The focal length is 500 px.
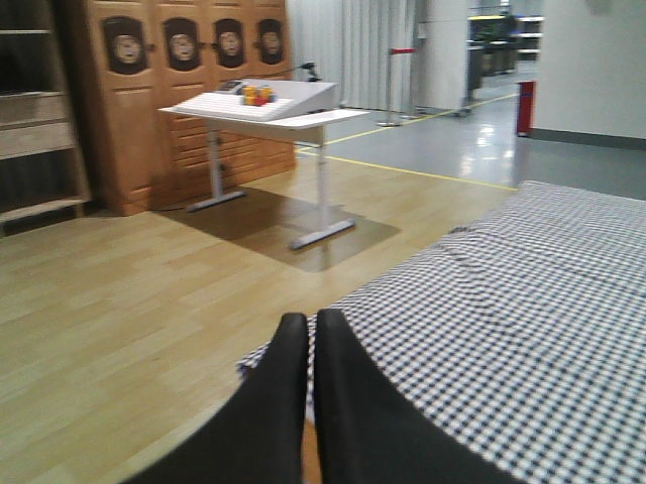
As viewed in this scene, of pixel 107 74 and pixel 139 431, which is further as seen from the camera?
pixel 107 74

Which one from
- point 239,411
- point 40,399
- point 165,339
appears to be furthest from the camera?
point 165,339

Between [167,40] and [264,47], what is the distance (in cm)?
83.4

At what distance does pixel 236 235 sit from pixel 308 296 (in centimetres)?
85.0

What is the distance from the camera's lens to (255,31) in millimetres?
3675

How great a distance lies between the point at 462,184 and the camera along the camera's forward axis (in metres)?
3.669

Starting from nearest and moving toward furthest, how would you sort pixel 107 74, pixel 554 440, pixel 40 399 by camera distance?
pixel 554 440
pixel 40 399
pixel 107 74

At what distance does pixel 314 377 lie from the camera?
11.1 cm

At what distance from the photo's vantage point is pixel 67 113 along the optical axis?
298.4 cm

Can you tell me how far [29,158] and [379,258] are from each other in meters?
2.335

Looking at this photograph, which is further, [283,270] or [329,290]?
[283,270]

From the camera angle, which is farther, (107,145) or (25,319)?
(107,145)

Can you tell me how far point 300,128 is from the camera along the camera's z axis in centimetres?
241.9

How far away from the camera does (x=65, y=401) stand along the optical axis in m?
1.573

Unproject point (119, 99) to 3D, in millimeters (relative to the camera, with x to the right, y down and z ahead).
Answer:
(-1150, -738, 3016)

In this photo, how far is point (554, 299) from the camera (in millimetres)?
1061

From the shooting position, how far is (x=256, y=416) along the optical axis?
7.5 centimetres

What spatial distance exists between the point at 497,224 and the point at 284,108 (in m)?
1.398

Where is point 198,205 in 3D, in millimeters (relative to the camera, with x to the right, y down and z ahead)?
(-749, -113, 3306)

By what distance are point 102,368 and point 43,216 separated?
1.928m

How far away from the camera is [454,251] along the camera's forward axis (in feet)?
4.282

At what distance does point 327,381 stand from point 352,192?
350.0 centimetres

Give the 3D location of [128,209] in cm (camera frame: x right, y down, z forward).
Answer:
(-117.2, -8.4, 322.0)
